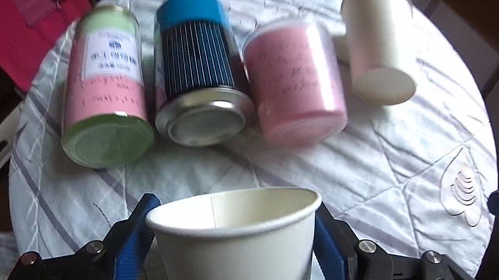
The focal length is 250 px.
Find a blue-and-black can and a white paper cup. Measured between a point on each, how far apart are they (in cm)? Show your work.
Blue-and-black can: at (204, 103), depth ≈ 13.7 cm
White paper cup: at (375, 11), depth ≈ 15.2 cm
Difference in the image plane ≈ 15.1 cm
Depth difference = 15.2 - 13.7 = 1.5 cm
Straight-line distance = √(difference in the image plane² + depth difference²) = √(15.1² + 1.5²) = 15.2 cm
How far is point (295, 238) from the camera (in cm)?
7.4
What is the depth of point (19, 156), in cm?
19.4
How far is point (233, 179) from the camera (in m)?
0.166
